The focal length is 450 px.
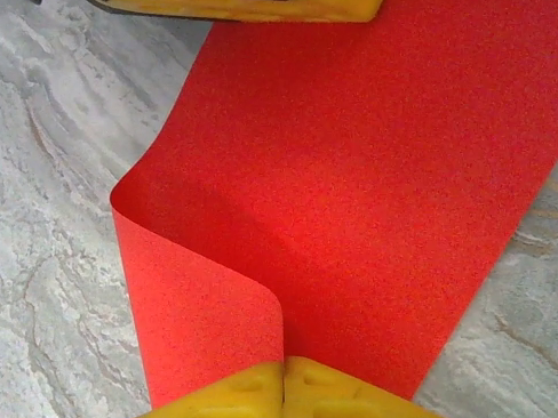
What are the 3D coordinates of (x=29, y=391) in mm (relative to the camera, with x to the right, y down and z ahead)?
(-88, 64, 154)

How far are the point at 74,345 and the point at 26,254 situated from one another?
0.040m

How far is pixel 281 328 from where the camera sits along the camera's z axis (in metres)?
0.108

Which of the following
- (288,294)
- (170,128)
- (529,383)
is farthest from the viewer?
(170,128)

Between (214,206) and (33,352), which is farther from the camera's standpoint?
(33,352)

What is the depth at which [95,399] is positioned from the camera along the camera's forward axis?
14.1cm

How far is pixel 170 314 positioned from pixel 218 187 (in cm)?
3.8

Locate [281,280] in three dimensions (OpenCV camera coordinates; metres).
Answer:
(0.001, 0.018, 0.115)

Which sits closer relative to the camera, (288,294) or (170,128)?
(288,294)

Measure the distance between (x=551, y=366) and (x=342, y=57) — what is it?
8.3 cm

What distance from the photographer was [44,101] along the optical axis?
6.37 inches

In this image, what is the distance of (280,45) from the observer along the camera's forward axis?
0.392ft

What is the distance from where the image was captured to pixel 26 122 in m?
0.165

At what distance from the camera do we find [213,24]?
130mm

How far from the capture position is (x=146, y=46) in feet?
0.468

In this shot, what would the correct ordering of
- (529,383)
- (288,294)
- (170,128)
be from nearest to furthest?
(529,383) → (288,294) → (170,128)

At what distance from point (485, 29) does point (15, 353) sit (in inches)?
7.02

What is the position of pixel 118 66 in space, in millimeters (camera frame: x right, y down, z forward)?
(-53, -47, 147)

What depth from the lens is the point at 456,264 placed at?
97 mm

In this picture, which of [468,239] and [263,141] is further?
[263,141]

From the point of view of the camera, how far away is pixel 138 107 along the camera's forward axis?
14.2 cm

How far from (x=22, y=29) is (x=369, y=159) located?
148 millimetres
